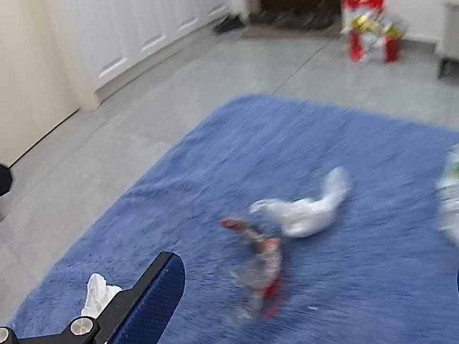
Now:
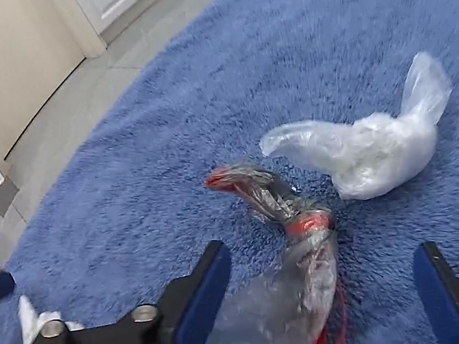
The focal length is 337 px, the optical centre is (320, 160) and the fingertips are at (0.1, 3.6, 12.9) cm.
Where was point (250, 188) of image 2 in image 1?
[242, 228]
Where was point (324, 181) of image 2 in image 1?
[278, 227]
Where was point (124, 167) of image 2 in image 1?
[162, 211]
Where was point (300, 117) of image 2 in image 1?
[270, 196]
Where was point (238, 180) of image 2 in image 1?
[236, 224]
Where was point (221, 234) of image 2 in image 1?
[224, 251]
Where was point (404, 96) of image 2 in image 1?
[321, 191]
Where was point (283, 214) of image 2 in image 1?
[257, 241]
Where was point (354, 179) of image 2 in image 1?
[291, 228]
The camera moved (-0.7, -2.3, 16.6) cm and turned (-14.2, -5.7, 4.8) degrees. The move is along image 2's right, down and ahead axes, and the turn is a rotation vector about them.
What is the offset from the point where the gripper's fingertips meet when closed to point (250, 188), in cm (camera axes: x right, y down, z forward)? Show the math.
Same point in image 1: (242, 228)
Lens distortion: small
Without the rotation = (242, 228) rotated by (14.2, 5.7, -4.8) degrees = (280, 148)
Disparity in y = 148 - 188 = -40 px
Pixels from centre = 148 - 160 = -12 px
Depth = (focal length * move down - pixels from centre * move ahead) / disparity = (337 * (-2.3) - (-12) * 16.6) / (-40) = (-775.1 - (-199.2)) / (-40) = -575.9 / (-40) = 14.4 cm
Right of the camera = (x - centre x) * depth / focal length = (250 - 320) * 14.4 / 337 = -3.0 cm
Down from the camera = (y - centre y) * depth / focal length = (188 - 160) * 14.4 / 337 = 1.2 cm
Offset = (right, down, depth) - fingertips = (-3.0, 1.2, 14.4) - (0.1, 3.6, 12.9) = (-3.1, -2.4, 1.5) cm
Between the fingers? no
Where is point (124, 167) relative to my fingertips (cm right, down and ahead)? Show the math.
Same point in image 1: (162, 211)
Lens distortion: large, but it mostly cancels out here
Without the rotation = (162, 211) rotated by (14.2, 5.7, -4.8) degrees = (204, 138)
Disparity in x = 204 - 124 = 80 px
Pixels from centre = 204 - 320 = -116 px
Depth = (focal length * move right - pixels from centre * move ahead) / disparity = (337 * (-0.7) - (-116) * 16.6) / 80 = (-235.9 - (-1925.6)) / 80 = 1689.7 / 80 = 21.1 cm
Right of the camera ≈ -14.0 cm
Down from the camera ≈ 0.5 cm
Offset = (right, down, depth) - fingertips = (-14.0, 0.5, 21.1) - (0.1, 3.6, 12.9) = (-14.1, -3.1, 8.2) cm
Between the fingers? no
